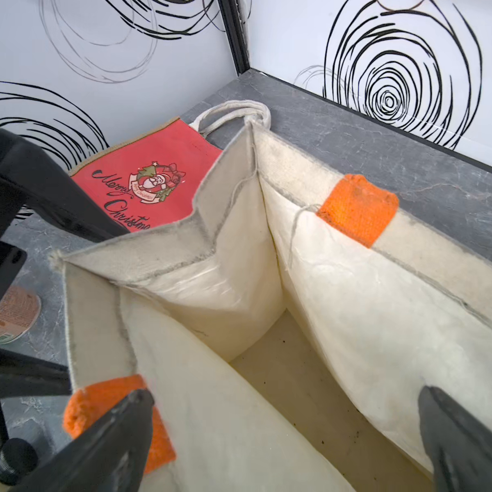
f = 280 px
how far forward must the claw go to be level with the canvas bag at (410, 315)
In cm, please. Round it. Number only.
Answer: 7
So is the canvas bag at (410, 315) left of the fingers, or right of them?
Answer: right
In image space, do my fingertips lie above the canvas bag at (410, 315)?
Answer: no
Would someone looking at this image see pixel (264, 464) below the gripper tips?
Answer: yes
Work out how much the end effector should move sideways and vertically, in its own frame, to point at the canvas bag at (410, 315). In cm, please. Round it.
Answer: right 7, down 2
